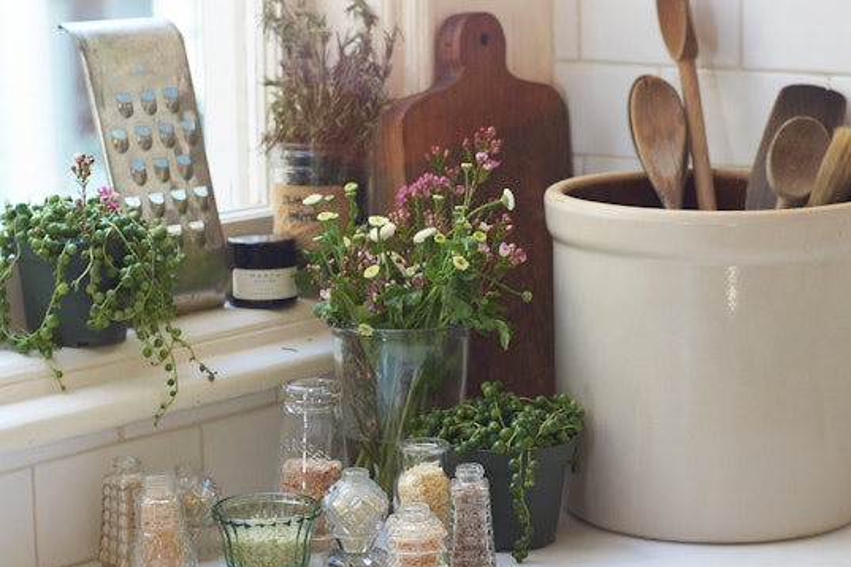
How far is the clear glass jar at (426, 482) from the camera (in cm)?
196.1
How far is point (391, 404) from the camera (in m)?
2.03
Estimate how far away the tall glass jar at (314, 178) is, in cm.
216.7
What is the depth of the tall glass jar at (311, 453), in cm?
202.3
